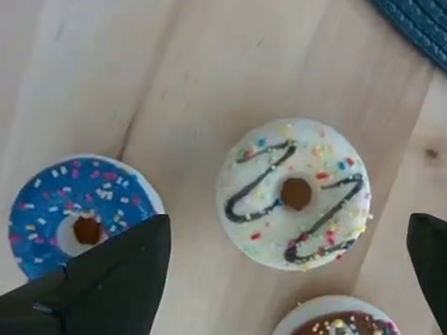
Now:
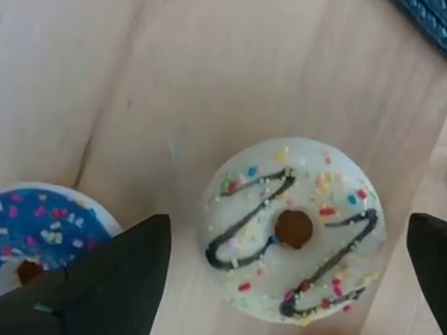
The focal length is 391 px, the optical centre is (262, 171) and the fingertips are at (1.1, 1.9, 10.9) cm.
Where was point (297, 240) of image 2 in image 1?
[299, 203]
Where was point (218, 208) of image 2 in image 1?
[234, 172]
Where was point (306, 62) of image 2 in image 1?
[306, 58]
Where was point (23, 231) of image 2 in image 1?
[82, 190]
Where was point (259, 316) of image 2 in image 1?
[269, 264]
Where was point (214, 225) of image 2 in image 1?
[231, 186]
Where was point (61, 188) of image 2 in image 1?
[109, 159]
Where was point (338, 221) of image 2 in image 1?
[331, 184]
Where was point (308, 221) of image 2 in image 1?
[308, 186]
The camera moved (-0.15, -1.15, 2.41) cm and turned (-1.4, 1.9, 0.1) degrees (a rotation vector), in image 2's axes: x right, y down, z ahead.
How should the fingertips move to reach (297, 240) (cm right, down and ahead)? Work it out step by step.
Same point in image 1: (299, 203)
Lens distortion: small
Corrected for the turn = (299, 203) rotated by (1.4, -1.9, -0.1) degrees = (286, 193)
Disparity in y = 193 - 240 = -47 px
Pixels from centre = 193 - 171 = 22 px
Depth = (focal length × move down - pixels from centre × move ahead) / disparity = (391 × (-1.15) - 22 × 2.41) / (-47) = (-449.65 - 53.02) / (-47) = -502.67 / (-47) = 10.7 cm
Right of the camera = (x - centre x) × depth / focal length = (297 - 262) × 10.7 / 391 = 1.0 cm
Down from the camera = (y - centre y) × depth / focal length = (240 - 171) × 10.7 / 391 = 1.9 cm
From the fingertips = (right, down, depth) - fingertips = (1.0, 1.9, 10.7) - (1.1, 1.9, 10.9) = (-0.1, 0.0, -0.2) cm
Between the fingers? yes
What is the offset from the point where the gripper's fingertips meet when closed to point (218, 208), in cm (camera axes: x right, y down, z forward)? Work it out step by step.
Same point in image 1: (234, 172)
Lens distortion: small
Corrected for the turn = (234, 172) rotated by (1.4, -1.9, -0.1) degrees = (221, 162)
Disparity in y = 162 - 208 = -46 px
Pixels from centre = 162 - 171 = -9 px
Depth = (focal length × move down - pixels from centre × move ahead) / disparity = (391 × (-1.15) - (-9) × 2.41) / (-46) = (-449.65 - (-21.69)) / (-46) = -427.96 / (-46) = 9.3 cm
Right of the camera = (x - centre x) × depth / focal length = (218 - 262) × 9.3 / 391 = -1.0 cm
Down from the camera = (y - centre y) × depth / focal length = (208 - 171) × 9.3 / 391 = 0.9 cm
From the fingertips = (right, down, depth) - fingertips = (-1.0, 0.9, 9.3) - (1.1, 1.9, 10.9) = (-2.1, -1.0, -1.6) cm
Between the fingers? maybe
